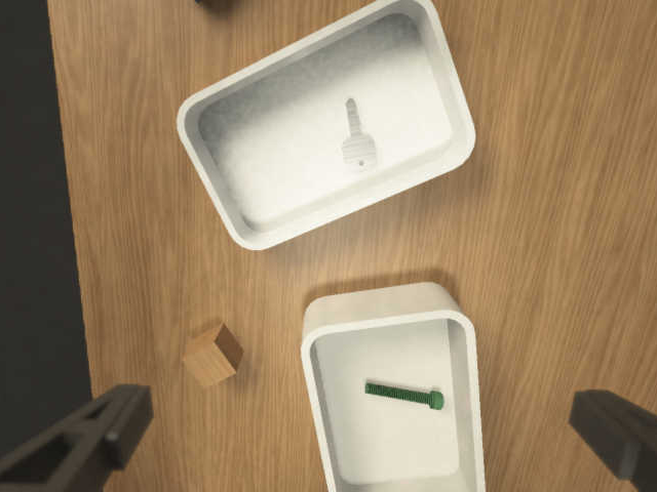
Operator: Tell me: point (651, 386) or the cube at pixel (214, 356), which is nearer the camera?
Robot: the cube at pixel (214, 356)
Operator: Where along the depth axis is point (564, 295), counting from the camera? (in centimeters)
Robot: That's 34.9 centimeters.
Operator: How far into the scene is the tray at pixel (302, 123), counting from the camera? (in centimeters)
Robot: 30.2 centimeters, roughly.
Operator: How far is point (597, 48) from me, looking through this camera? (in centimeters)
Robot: Looks like 29.5 centimeters.
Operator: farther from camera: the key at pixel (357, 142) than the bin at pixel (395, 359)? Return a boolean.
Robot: false
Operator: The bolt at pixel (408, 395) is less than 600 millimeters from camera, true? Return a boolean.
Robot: true
